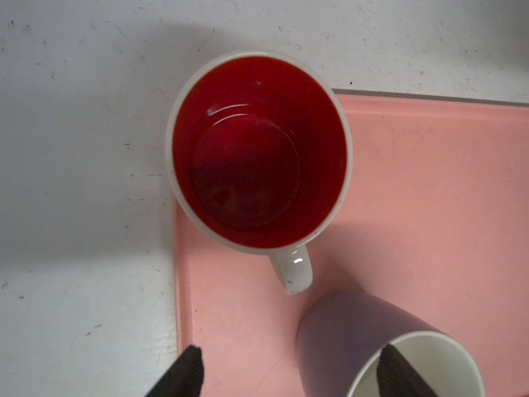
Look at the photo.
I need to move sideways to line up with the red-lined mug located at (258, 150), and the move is twenty-one millimetres to the left.
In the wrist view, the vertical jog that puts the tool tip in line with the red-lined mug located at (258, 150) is thirty-two millimetres up.
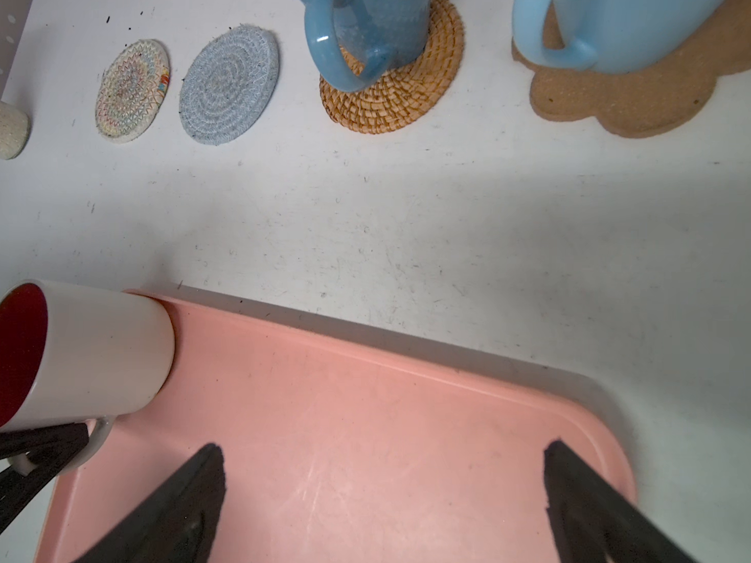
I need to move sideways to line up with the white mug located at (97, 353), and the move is one hundred eighty-three millimetres to the left.
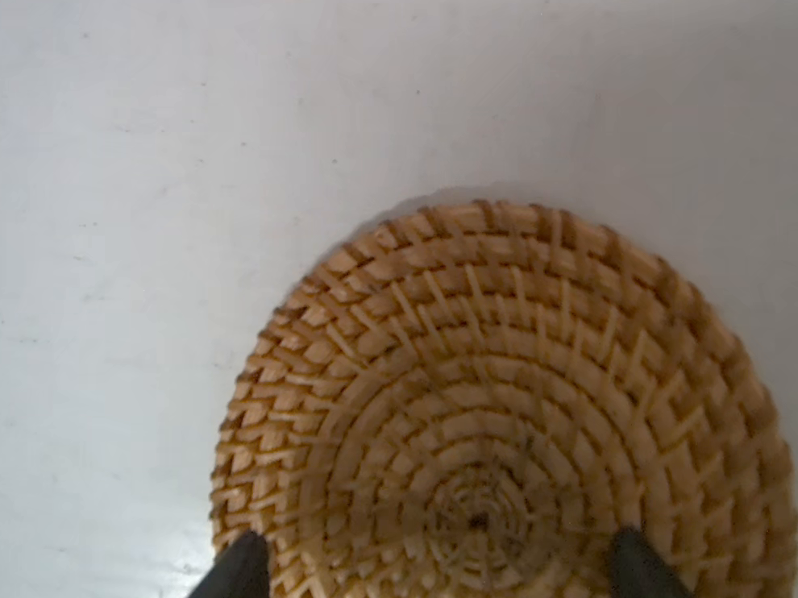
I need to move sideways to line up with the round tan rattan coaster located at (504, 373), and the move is twelve millimetres to the right.
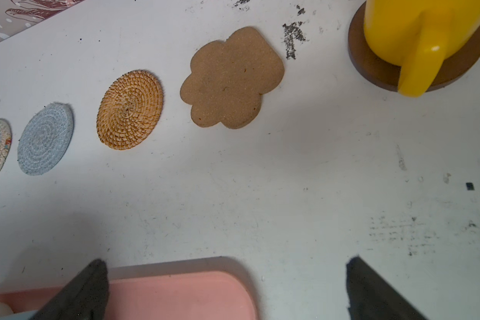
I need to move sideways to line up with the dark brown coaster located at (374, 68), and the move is one hundred thirty-eight millimetres to the right.
